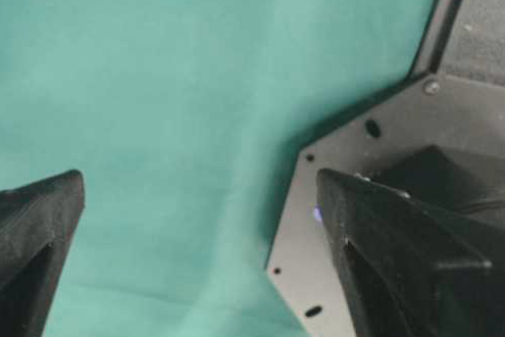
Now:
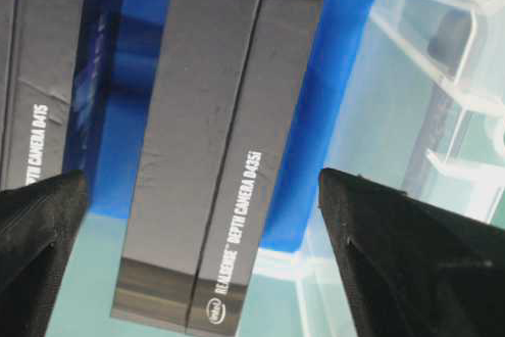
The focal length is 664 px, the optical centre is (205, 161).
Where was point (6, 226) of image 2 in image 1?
on the gripper
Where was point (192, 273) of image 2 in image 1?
out of view
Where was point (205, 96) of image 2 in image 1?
out of view
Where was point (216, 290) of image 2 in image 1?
out of view
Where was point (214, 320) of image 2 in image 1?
out of view
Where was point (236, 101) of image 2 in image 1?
out of view
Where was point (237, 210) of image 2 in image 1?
out of view
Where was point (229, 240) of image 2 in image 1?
out of view
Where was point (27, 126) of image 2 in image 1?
out of view
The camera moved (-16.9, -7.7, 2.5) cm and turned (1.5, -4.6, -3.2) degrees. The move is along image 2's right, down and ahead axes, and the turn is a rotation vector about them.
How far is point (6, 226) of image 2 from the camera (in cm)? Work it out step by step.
Same point in image 1: it moves with the camera, so can't triangulate
Depth by eye ≈ 11.3 cm
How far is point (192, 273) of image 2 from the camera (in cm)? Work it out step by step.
Same point in image 1: out of view, so can't triangulate
Depth by eye ≈ 26.9 cm
